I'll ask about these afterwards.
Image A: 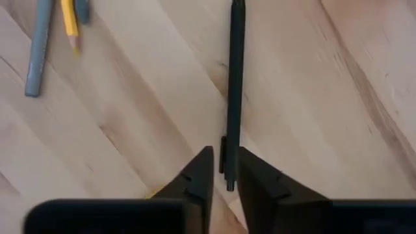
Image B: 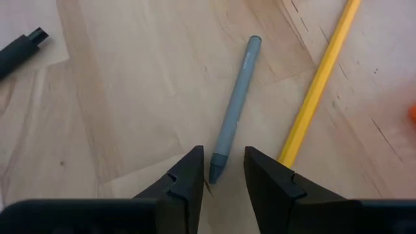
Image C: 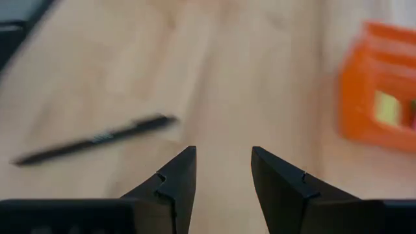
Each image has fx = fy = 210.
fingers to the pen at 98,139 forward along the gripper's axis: 0.08m
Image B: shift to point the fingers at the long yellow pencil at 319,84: Right: 0.05m and up: 0.03m
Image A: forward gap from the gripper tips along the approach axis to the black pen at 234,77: 0.05m
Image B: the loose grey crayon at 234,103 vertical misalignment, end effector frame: Up: 0.02m
